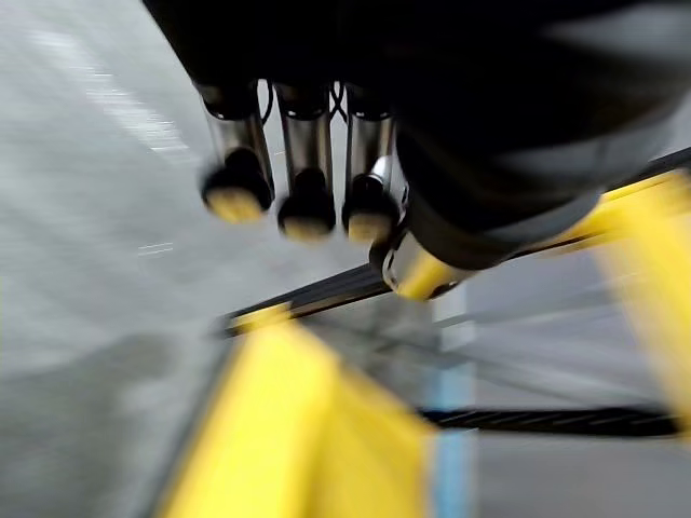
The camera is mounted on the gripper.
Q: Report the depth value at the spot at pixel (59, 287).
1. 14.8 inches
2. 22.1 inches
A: 1.
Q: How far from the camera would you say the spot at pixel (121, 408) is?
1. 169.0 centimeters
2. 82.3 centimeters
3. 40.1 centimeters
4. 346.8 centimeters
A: 3.
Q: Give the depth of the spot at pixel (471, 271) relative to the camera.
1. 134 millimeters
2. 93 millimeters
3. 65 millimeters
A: 2.
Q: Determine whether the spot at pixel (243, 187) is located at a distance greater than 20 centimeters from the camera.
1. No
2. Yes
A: 1.
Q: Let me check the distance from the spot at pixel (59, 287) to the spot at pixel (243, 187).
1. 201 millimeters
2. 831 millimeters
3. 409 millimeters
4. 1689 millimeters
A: 3.
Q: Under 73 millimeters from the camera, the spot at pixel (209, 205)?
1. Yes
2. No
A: 2.
